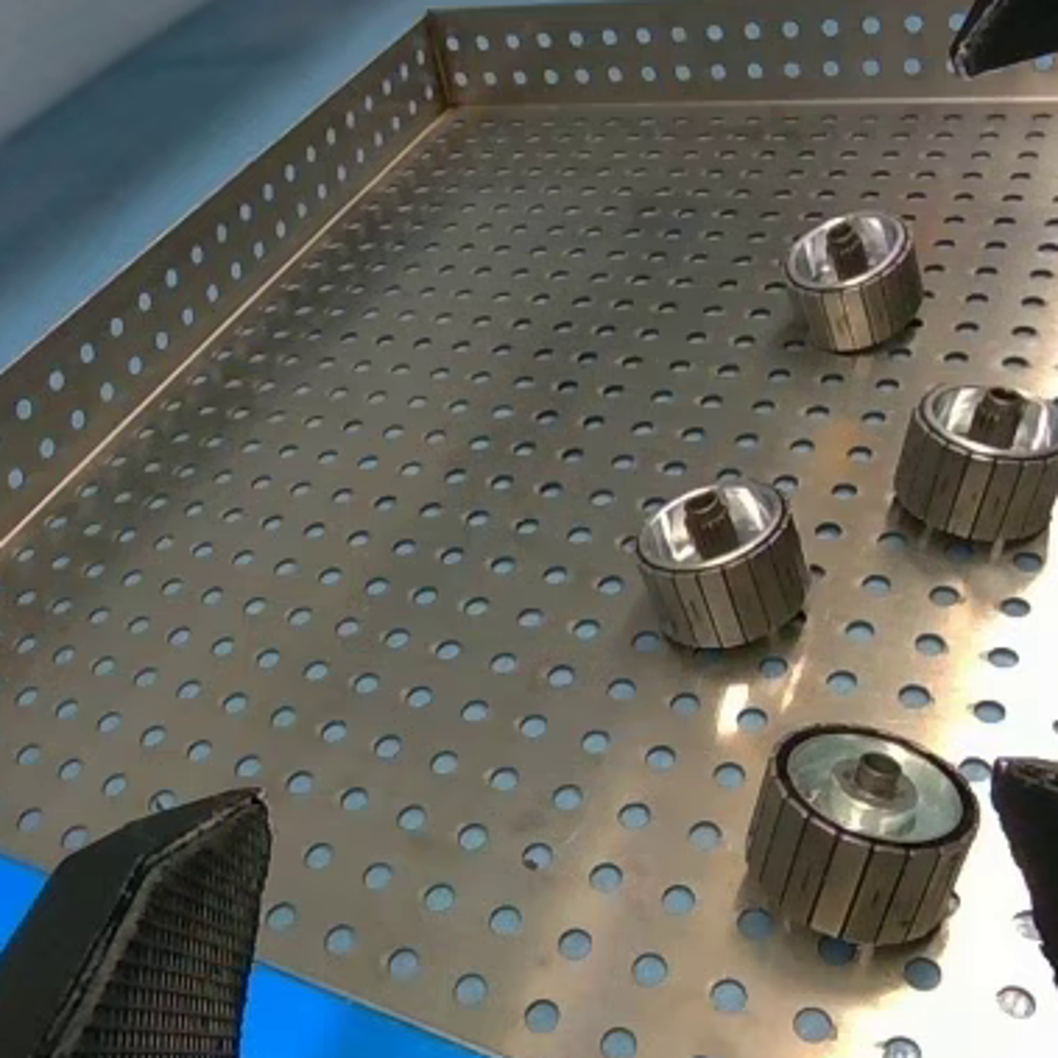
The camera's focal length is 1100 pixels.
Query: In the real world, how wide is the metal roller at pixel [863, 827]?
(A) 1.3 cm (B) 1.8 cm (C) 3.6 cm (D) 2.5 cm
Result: (C) 3.6 cm
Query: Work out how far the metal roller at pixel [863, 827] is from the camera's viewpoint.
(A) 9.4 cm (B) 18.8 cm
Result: (B) 18.8 cm
